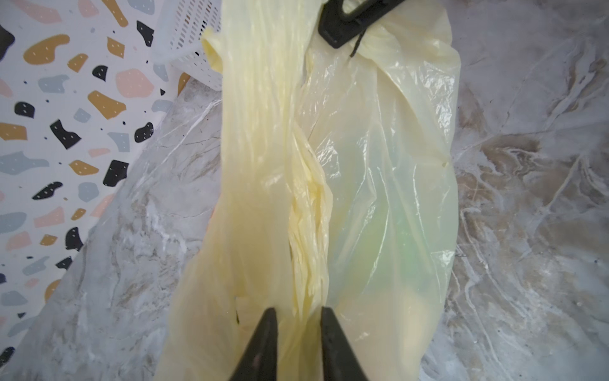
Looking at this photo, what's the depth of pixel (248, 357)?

Around 0.063 m

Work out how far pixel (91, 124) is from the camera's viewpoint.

Around 0.399 m

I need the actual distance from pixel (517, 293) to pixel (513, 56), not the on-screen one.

Around 0.236 m

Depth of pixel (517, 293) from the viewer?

Around 0.182 m

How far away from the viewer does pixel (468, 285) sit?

Around 0.195 m

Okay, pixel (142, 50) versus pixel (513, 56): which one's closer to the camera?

Pixel (513, 56)

